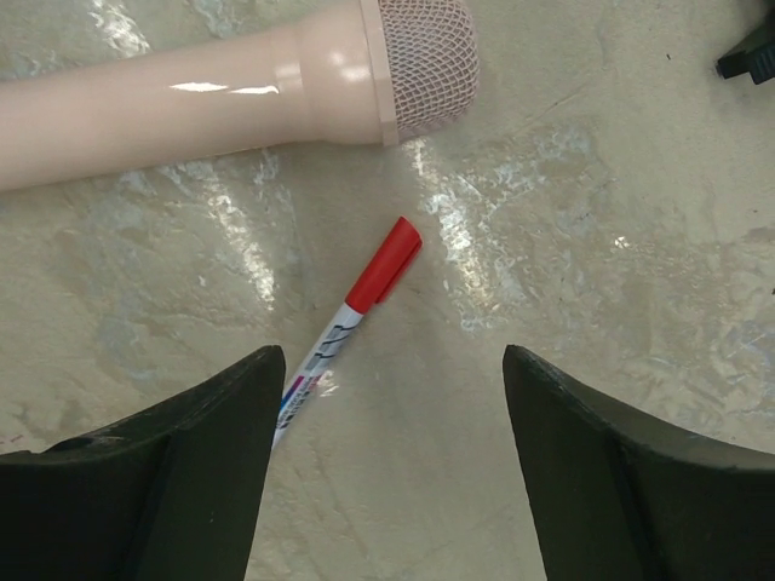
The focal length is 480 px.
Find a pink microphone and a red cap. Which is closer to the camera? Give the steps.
Pink microphone: pixel (369, 72), depth ≈ 13.8 cm
Red cap: pixel (402, 245), depth ≈ 19.0 cm
Comparison: 13.8 < 19.0
Closer: pink microphone
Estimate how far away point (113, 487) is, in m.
0.061
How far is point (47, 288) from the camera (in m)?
0.191
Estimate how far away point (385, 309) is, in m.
0.206
